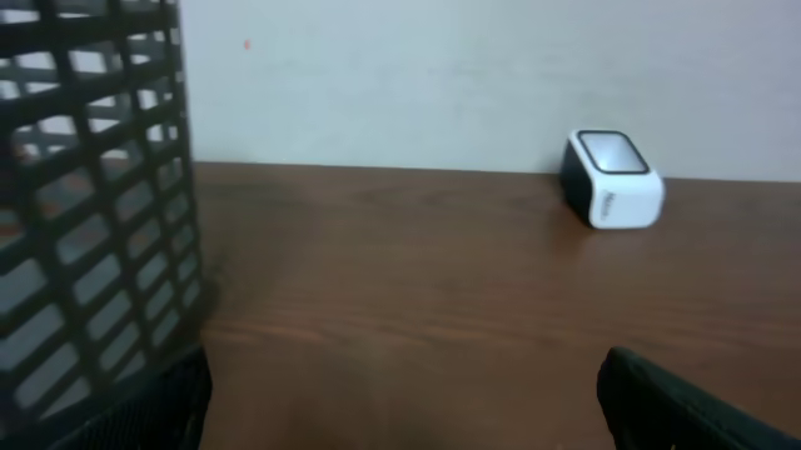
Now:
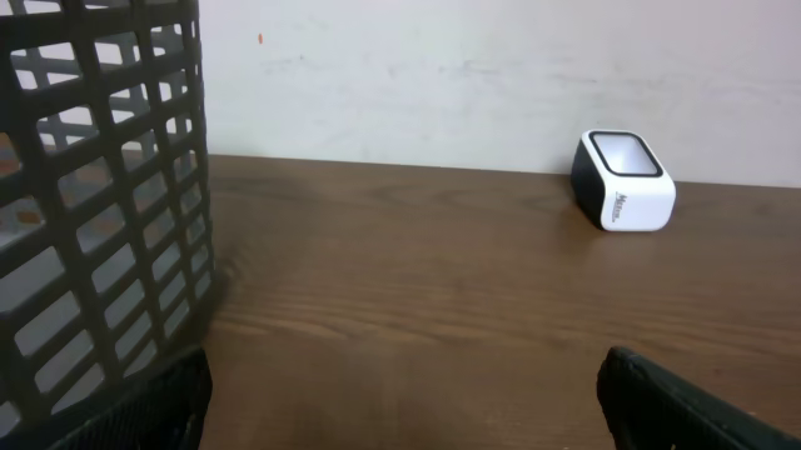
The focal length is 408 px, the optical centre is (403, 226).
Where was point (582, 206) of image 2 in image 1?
[572, 205]
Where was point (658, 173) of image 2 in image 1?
[646, 170]
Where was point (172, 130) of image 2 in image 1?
[155, 138]
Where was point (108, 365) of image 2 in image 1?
[94, 377]
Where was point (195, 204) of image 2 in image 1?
[182, 212]
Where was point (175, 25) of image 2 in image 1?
[156, 32]
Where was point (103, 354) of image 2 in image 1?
[88, 366]
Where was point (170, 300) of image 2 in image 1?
[158, 309]
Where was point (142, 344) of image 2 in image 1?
[130, 353]
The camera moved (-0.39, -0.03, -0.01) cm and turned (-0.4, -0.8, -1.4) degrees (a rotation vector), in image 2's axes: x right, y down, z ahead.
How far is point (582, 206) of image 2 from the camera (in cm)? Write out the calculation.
Match in image 1: (572, 205)
Lens distortion: small
Without the rotation = (572, 205) rotated by (0.4, 0.8, 1.4) degrees = (579, 206)
Parallax in x = 579 - 582 = -3 px, too small to triangulate
Depth ≈ 52.4 cm
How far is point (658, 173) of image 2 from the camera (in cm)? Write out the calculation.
Match in image 1: (646, 170)
Lens distortion: small
Without the rotation = (646, 170) rotated by (0.4, 0.8, 1.4) degrees = (655, 173)
Parallax in x = 655 - 658 = -3 px, too small to triangulate
Depth ≈ 46.3 cm
